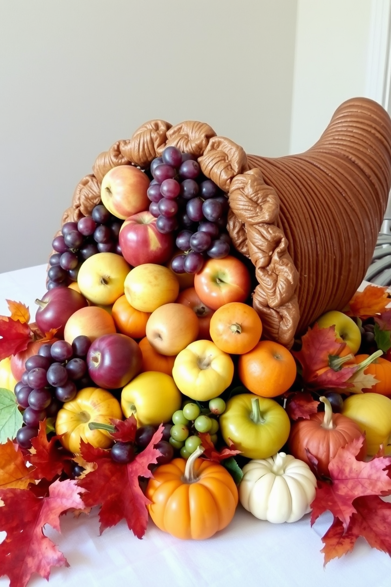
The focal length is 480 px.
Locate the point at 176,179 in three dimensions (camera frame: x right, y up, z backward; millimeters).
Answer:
(-30, 176, -740)

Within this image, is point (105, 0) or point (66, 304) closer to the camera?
point (66, 304)

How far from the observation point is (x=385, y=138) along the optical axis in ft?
3.14

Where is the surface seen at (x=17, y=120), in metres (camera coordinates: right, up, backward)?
(-0.71, 0.69, -1.90)

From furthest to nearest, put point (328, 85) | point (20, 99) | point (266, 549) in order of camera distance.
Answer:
1. point (328, 85)
2. point (20, 99)
3. point (266, 549)

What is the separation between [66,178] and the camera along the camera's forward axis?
6.97ft

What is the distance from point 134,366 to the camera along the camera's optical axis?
0.68 m

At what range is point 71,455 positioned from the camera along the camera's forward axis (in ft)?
2.20

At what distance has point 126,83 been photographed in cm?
207

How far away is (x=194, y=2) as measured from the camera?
212 cm

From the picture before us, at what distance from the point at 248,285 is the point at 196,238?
0.11 metres

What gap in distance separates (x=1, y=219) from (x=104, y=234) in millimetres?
1379

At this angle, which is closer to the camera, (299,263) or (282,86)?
(299,263)

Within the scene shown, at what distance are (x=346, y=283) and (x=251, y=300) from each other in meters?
0.21

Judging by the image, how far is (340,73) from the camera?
2195 mm

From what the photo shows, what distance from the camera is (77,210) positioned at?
886mm

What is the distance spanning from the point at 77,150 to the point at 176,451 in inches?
68.1

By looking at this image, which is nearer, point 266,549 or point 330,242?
point 266,549

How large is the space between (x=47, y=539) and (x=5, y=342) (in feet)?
1.05

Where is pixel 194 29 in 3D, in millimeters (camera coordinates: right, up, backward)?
(-6, 1196, -2170)

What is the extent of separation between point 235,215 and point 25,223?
5.26 feet

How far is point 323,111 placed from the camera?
94.9 inches

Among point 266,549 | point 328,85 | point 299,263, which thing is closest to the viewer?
point 266,549
